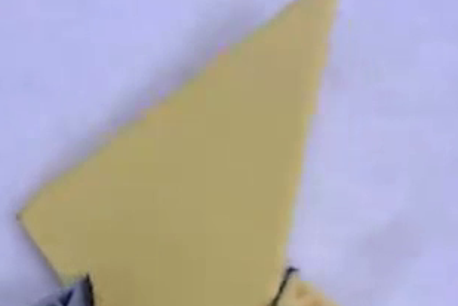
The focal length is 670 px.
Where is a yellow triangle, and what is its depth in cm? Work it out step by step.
Pixel: (175, 216)
Edge pixels: (43, 189), (287, 240)
Span in pixels = √((287 − 43)² + (240 − 189)²) = 249 px
Actual span ≈ 4.8 cm
Distance from the camera = focal length × actual span / span in pixels = 670 × 4.8 / 249 = 12.9 cm
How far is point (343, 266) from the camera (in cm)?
13.3
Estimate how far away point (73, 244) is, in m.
0.130
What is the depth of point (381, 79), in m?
0.128
